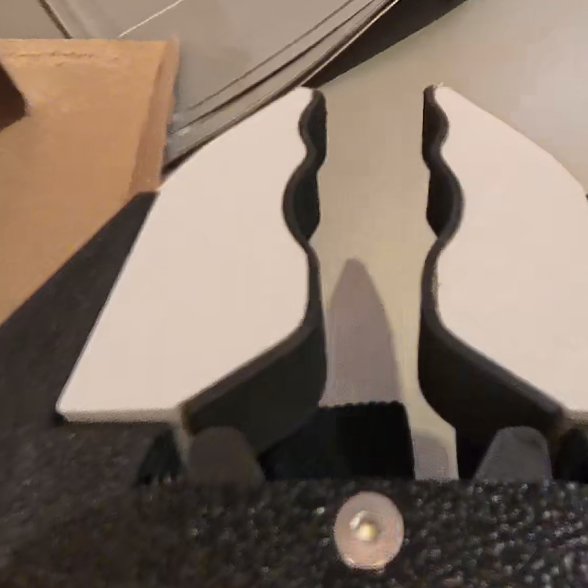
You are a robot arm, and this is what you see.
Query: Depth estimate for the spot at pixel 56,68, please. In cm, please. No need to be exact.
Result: 22
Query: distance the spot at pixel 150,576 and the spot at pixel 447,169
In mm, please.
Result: 68
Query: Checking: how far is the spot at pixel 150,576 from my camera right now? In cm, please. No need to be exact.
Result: 6
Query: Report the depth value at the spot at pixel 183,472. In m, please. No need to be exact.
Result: 0.08
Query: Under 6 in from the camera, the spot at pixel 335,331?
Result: No
